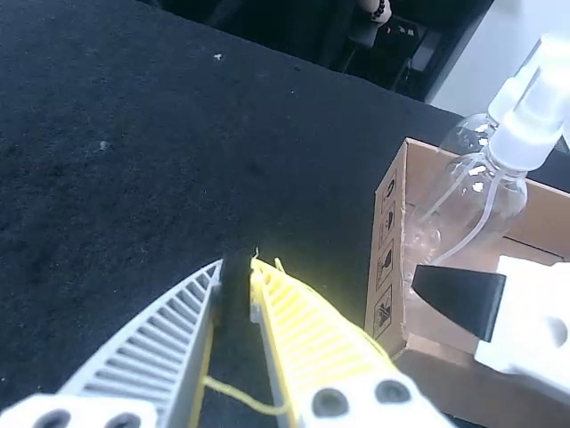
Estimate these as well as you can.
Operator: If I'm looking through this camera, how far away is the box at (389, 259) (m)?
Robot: 0.226 metres.
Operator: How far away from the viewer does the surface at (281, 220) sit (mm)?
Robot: 269 millimetres.
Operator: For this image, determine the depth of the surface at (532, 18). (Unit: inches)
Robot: 56.7 inches.
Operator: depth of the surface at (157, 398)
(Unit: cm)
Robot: 8.0 centimetres.
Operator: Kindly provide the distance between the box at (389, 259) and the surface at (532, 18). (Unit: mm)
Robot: 1645 millimetres.
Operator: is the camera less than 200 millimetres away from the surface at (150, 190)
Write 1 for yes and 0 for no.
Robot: 0
